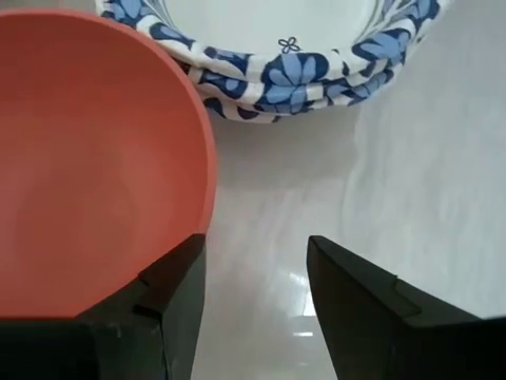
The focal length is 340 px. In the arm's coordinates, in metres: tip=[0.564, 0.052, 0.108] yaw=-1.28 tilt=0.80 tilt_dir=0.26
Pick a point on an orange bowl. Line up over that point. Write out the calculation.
Orange bowl: pixel (49, 151)
Where the gripper would land: (236, 295)
Gap right in the image ≈ -0.102 m
Gap up in the image ≈ 0.067 m
Image right, in the arm's axes = (cos(yaw), sin(yaw)) = (cos(-1.28), sin(-1.28)) = (0.287, -0.958)
Image up, in the arm's axes = (-sin(yaw), cos(yaw)) = (0.958, 0.287)
Move = gap right × image right + gap up × image up = -0.102 × (0.287, -0.958) + 0.067 × (0.958, 0.287) = (0.035, 0.117) m
Goal = tip + move = (0.564, 0.052) + (0.035, 0.117) = (0.599, 0.169) m
Length of the move = √(0.035² + 0.117²) = 0.122 m
Lined up before moving (within 0.02 m)? 0.122 ≥ 0.02, so no
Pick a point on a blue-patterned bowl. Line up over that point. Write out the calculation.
Blue-patterned bowl: pixel (288, 80)
Where the gripper would land: (236, 295)
Gap right in the image ≈ 0.018 m
Gap up in the image ≈ 0.077 m
Image right, in the arm's axes = (cos(yaw), sin(yaw)) = (cos(-1.28), sin(-1.28)) = (0.287, -0.958)
Image up, in the arm's axes = (-sin(yaw), cos(yaw)) = (0.958, 0.287)
Move = gap right × image right + gap up × image up = 0.018 × (0.287, -0.958) + 0.077 × (0.958, 0.287) = (0.079, 0.005) m
Goal = tip + move = (0.564, 0.052) + (0.079, 0.005) = (0.643, 0.057) m
Length of the move = √(0.079² + 0.005²) = 0.079 m
Lined up before moving (within 0.02 m)? 0.079 ≥ 0.02, so no
